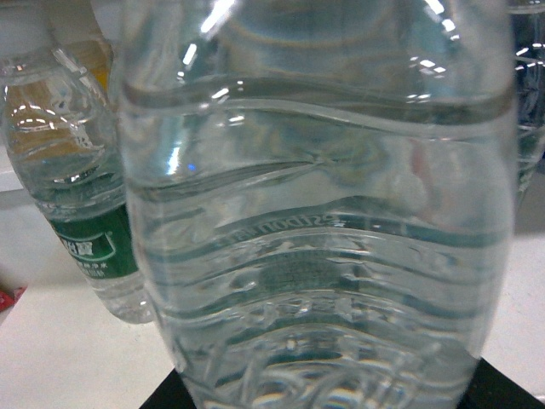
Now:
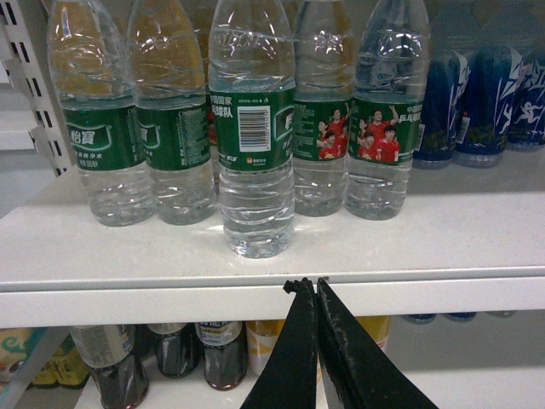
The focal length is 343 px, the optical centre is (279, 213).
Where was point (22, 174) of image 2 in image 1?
[29, 210]
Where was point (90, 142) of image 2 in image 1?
[89, 253]
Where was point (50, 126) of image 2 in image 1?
hidden
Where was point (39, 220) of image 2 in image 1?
[51, 314]
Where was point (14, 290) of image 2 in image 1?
out of view
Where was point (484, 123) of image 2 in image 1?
out of view
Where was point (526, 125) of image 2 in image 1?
out of view
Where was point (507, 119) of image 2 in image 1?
out of view
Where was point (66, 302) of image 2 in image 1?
out of view
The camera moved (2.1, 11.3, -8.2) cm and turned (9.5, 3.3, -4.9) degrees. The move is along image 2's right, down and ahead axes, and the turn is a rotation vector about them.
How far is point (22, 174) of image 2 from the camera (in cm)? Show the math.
Match in image 1: (29, 210)
Lens distortion: small
Without the rotation = (29, 210) rotated by (-9.5, -3.3, 4.9) degrees = (-6, 245)
Parallax in y = 245 - 174 = 71 px
Pixels from centre = 245 - 213 = 32 px
Depth = (focal length × move down - pixels from centre × move ahead) / parallax = (343 × 11.3 - 32 × (-8.2)) / 71 = (3875.9 - (-262.4)) / 71 = 4138.3 / 71 = 58.3 cm
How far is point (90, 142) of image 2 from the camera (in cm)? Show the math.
Match in image 1: (89, 253)
Lens distortion: small
Without the rotation = (89, 253) rotated by (-9.5, -3.3, 4.9) degrees = (50, 296)
Parallax in y = 296 - 142 = 154 px
Pixels from centre = 296 - 213 = 83 px
Depth = (focal length × move down - pixels from centre × move ahead) / parallax = (343 × 11.3 - 83 × (-8.2)) / 154 = (3875.9 - (-680.6)) / 154 = 4556.5 / 154 = 29.6 cm
